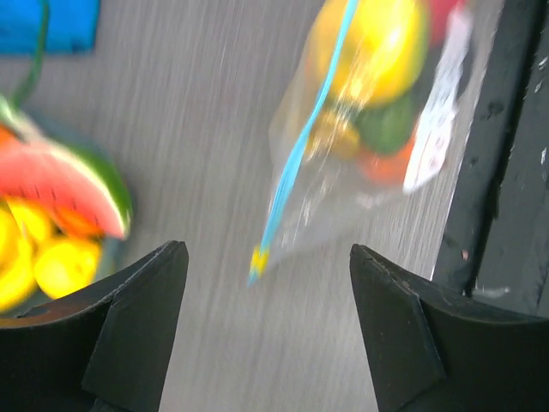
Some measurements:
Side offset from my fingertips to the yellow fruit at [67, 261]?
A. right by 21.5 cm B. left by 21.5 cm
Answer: B.
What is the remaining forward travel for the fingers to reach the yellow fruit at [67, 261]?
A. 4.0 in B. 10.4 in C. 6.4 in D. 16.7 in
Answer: A.
